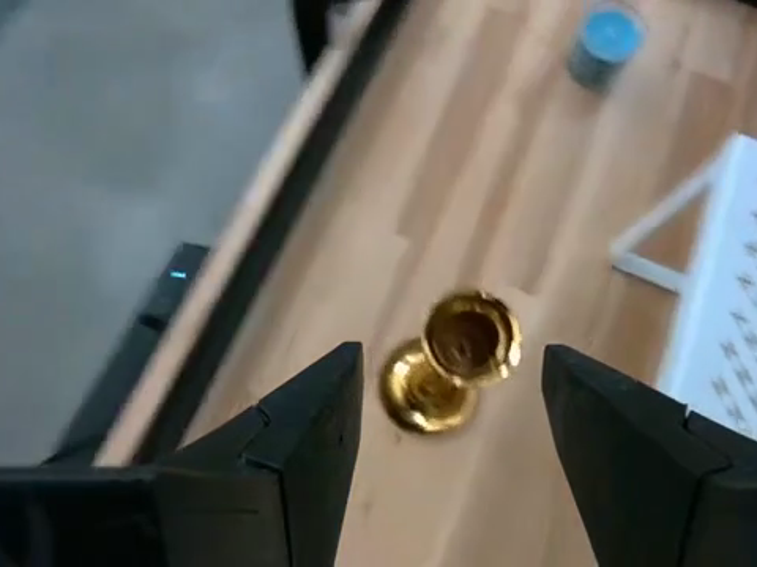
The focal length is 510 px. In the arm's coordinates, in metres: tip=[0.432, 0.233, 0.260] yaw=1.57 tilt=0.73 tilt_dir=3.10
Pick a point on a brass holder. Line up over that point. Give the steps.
Brass holder: pixel (464, 355)
Going straight down, the gripper lands at: (419, 453)
Offset right in the picture ≈ 0.009 m
Offset up in the picture ≈ 0.020 m
Picture right, in the arm's axes = (cos(yaw), sin(yaw)) = (cos(1.57), sin(1.57)) = (0.001, 1.000)
Picture up, in the arm's axes = (-sin(yaw), cos(yaw)) = (-1.000, 0.001)
Move = offset right · picture right + offset up · picture up = 0.009 · (0.001, 1.000) + 0.020 · (-1.000, 0.001) = (-0.020, 0.009) m
Target = tip + move = (0.432, 0.233) + (-0.020, 0.009) = (0.412, 0.242) m
Distance to move = √((-0.020)² + 0.009²) = 0.022 m
Lined up before moving (within 0.02 m)? 0.022 ≥ 0.02, so no
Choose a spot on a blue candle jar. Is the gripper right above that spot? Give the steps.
Blue candle jar: pixel (611, 32)
Going straight down, the gripper lands at: (419, 453)
Offset right in the picture ≈ 0.149 m
Offset up in the picture ≈ 0.306 m
Picture right, in the arm's axes = (cos(yaw), sin(yaw)) = (cos(1.57), sin(1.57)) = (0.001, 1.000)
Picture up, in the arm's axes = (-sin(yaw), cos(yaw)) = (-1.000, 0.001)
Move = offset right · picture right + offset up · picture up = 0.149 · (0.001, 1.000) + 0.306 · (-1.000, 0.001) = (-0.306, 0.149) m
Target = tip + move = (0.432, 0.233) + (-0.306, 0.149) = (0.126, 0.382) m
Distance to move = √((-0.306)² + 0.149²) = 0.340 m
Lined up (within 0.02 m)? 0.340 ≥ 0.02, so no
